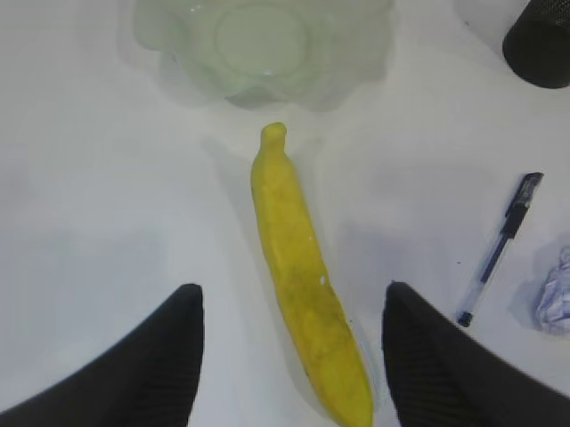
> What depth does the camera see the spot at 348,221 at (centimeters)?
35.2 centimetres
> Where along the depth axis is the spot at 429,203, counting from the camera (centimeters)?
36.5 centimetres
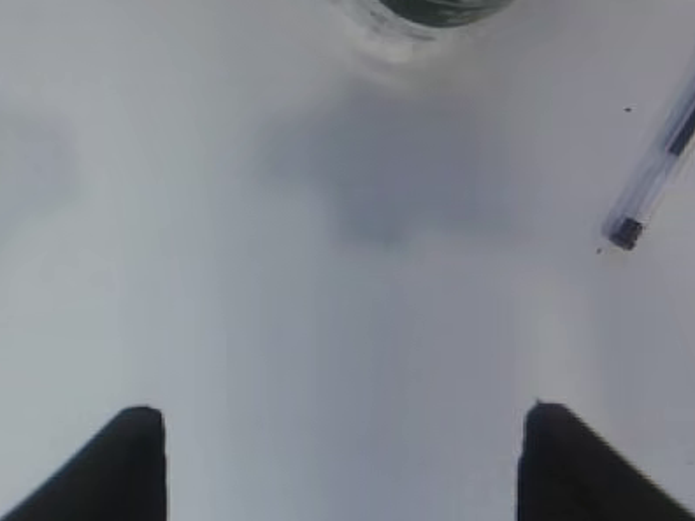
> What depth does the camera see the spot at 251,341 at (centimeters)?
28.1 centimetres
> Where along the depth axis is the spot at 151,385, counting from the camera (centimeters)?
27.5 centimetres
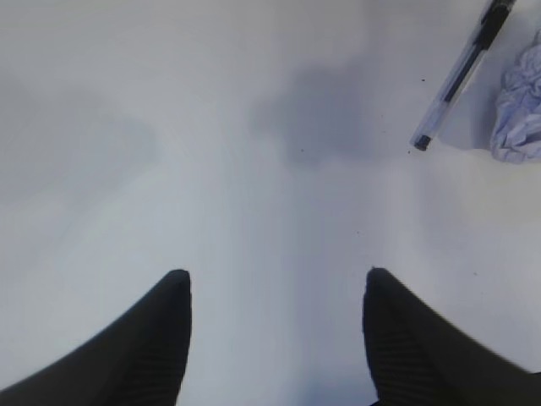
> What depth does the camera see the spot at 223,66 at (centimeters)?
27.3 centimetres
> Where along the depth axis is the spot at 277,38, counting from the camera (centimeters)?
27.7 centimetres
